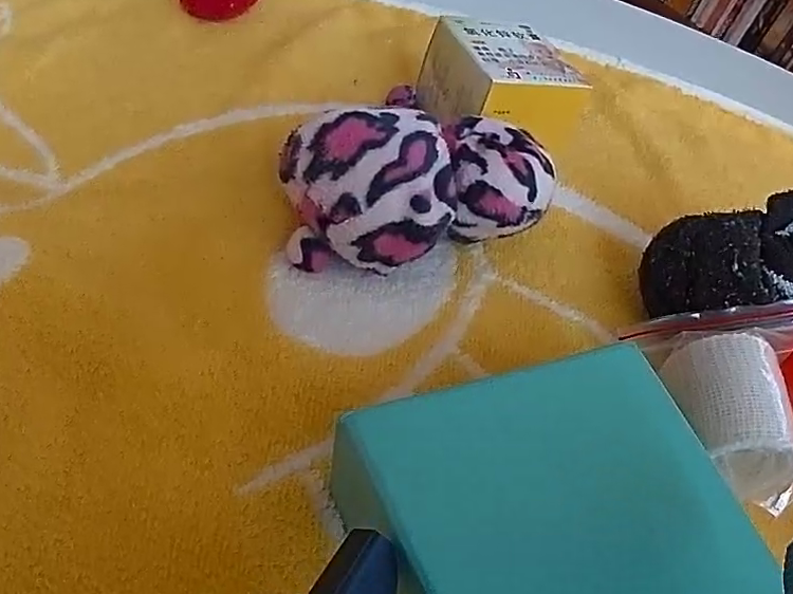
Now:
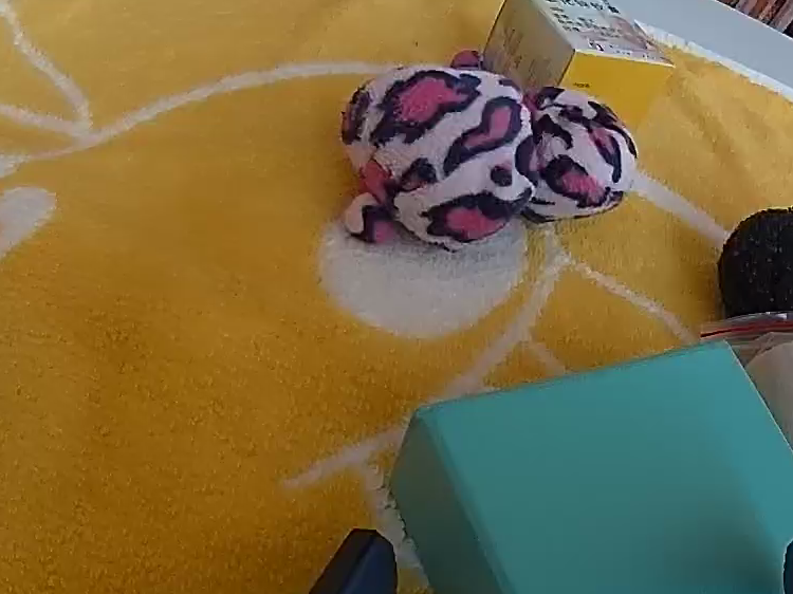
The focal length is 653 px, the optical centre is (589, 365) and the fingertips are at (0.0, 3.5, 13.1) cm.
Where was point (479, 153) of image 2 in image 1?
[398, 184]
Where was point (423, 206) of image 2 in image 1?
[351, 236]
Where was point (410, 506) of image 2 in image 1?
[345, 505]
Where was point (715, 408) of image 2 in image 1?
[625, 405]
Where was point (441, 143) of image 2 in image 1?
[363, 177]
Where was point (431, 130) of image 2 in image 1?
[355, 166]
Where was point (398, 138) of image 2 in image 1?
[326, 176]
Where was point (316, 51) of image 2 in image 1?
[264, 94]
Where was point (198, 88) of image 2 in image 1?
[154, 136]
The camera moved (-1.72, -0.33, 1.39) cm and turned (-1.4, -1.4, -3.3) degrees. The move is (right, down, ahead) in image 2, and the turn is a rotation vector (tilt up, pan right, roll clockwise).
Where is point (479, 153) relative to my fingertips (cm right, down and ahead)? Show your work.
In image 1: (398, 184)
Lens distortion: too large to triangulate
Estimated depth: about 15.0 cm
Right of the camera: about -2.7 cm
Down from the camera: about -5.1 cm
Offset = (right, down, depth) - fingertips = (-2.7, -5.1, 15.0) - (0.0, 3.5, 13.1) = (-2.7, -8.6, 1.9) cm
Between the fingers? no
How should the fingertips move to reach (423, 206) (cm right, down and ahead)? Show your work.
In image 1: (351, 236)
Lens distortion: too large to triangulate
Estimated depth: about 15.2 cm
Right of the camera: about -4.0 cm
Down from the camera: about -3.9 cm
Offset = (right, down, depth) - fingertips = (-4.0, -3.9, 15.2) - (0.0, 3.5, 13.1) = (-4.0, -7.4, 2.1) cm
Between the fingers? no
